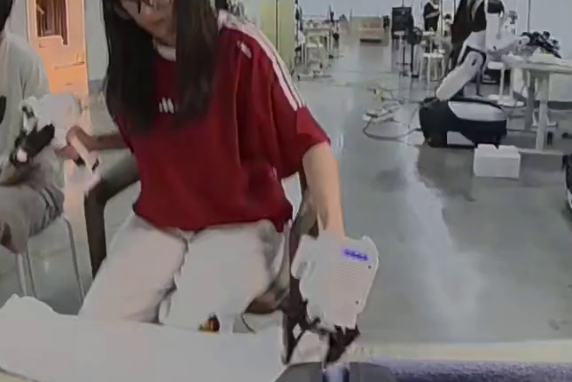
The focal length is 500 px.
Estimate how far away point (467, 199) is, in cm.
290.9
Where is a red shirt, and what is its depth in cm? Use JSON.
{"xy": [212, 170], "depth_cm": 106.7}
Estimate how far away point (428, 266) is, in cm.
214.6
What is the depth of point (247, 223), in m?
1.12
